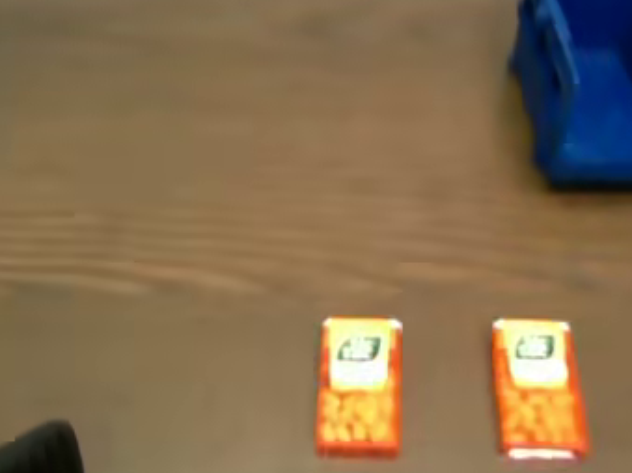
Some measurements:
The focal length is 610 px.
Hey, how wide's the orange box @ (535, 378)? Answer in a sentence.
=> The orange box @ (535, 378) has a width of 3.8cm.
How much does the orange box @ (535, 378) measure along its longest side? Answer in a sentence.
=> In the real world, the longest dimension of the orange box @ (535, 378) is about 6.2cm.
Depth to the orange box @ (535, 378), please. Answer in a sentence.
=> The orange box @ (535, 378) sits 27.9cm from the camera.
